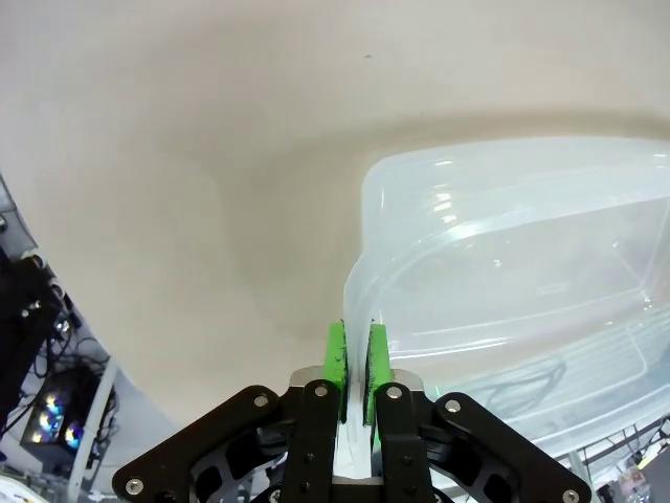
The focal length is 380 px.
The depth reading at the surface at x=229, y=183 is 7.1 in.
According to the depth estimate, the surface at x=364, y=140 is 6.8 in from the camera.
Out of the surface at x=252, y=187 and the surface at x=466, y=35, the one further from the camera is the surface at x=252, y=187.
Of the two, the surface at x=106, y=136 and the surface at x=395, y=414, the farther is the surface at x=106, y=136.
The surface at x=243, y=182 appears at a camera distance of 7.1 in.
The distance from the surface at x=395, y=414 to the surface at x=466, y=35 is 6.2 in.
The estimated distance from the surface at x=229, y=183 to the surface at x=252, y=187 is 0.5 in.
